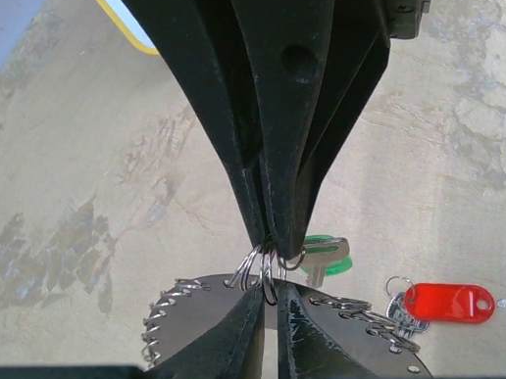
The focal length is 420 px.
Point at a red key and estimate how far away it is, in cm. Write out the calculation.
Location: (436, 303)
Opposite edges: (403, 300), (494, 305)
Size in pixels = √((494 − 403)² + (305 − 300)²) = 91 px
True size ≈ 4.9 cm
Distance from the camera = focal length × true size / size in pixels = 420 × 4.9 / 91 = 22.6 cm
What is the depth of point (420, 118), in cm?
30.5
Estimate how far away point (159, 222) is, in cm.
33.9
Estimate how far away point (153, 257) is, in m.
0.325
